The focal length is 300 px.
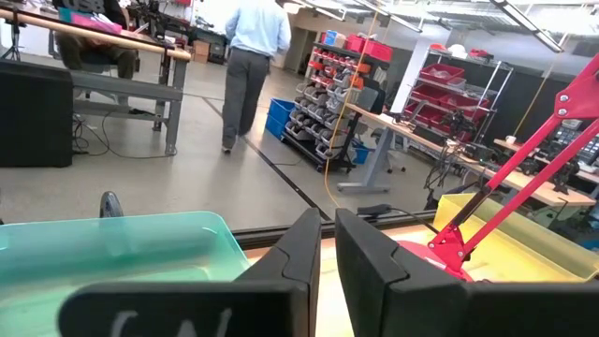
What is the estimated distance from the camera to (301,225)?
0.295 ft

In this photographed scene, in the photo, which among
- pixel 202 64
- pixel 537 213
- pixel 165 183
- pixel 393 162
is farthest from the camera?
pixel 202 64

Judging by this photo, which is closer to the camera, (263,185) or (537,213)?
(537,213)

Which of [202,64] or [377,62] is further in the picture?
[202,64]

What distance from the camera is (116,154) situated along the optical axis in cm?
233.3

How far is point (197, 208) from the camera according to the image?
6.607 feet

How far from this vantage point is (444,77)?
5003mm

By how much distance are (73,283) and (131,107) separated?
283.2 cm

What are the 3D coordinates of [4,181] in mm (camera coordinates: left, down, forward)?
(1667, 56, 1681)

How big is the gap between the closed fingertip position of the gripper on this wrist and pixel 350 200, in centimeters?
276.8

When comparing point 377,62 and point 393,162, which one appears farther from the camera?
point 393,162

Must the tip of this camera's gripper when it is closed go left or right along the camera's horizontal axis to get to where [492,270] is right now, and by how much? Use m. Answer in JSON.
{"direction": "right", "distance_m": 0.330}

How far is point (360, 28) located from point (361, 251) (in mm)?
5942

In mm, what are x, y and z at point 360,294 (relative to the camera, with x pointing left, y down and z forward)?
(-15, 31, 77)

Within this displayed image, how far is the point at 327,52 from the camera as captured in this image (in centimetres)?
330.3

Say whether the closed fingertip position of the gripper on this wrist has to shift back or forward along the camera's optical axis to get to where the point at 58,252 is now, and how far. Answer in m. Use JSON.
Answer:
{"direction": "forward", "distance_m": 0.152}

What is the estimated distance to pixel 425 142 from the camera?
2.179 metres

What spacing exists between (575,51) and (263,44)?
4243 mm

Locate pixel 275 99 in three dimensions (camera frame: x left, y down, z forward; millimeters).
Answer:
(344, -933, 3959)

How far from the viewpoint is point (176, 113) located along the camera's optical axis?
249.3 cm

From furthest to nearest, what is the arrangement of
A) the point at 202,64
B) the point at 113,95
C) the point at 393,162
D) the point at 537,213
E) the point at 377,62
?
the point at 202,64, the point at 393,162, the point at 377,62, the point at 113,95, the point at 537,213

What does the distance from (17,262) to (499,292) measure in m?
0.337

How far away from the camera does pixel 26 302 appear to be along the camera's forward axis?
24.7cm

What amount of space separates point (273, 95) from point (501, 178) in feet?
16.678

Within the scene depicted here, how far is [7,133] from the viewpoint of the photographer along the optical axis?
170.5 cm

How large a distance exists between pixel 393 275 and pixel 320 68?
11.680 feet

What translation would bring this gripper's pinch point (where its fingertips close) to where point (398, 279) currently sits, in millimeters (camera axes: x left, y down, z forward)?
(-9, 2, -50)
